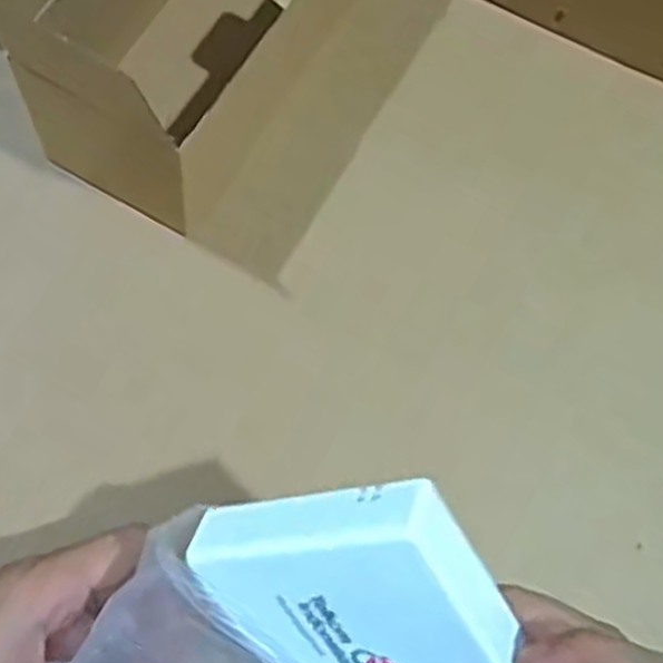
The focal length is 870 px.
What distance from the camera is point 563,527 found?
437 millimetres

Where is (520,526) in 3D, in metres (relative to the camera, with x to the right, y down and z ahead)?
(0.089, 0.091, 0.440)

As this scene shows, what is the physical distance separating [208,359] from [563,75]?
0.856 ft

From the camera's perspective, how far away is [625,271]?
0.468 metres

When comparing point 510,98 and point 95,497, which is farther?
point 510,98

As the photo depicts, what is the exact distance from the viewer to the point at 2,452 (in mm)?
404

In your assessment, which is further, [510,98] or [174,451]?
[510,98]

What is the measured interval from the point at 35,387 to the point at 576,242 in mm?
288

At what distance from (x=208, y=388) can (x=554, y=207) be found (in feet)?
0.681

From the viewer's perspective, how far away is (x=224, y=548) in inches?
11.32

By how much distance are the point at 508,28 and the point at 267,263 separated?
0.683 feet

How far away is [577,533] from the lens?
1.431 feet

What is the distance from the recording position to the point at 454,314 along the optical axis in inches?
18.24

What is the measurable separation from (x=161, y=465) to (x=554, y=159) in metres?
0.267

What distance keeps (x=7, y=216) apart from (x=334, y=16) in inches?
8.71

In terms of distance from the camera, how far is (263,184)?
0.458m

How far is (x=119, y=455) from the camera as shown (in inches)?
17.22

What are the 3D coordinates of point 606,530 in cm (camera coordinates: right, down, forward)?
(12.8, 9.2, 43.7)

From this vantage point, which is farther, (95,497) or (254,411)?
(254,411)

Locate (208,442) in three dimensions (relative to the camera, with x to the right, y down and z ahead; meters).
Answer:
(-0.064, 0.056, 0.455)

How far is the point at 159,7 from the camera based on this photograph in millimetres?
480
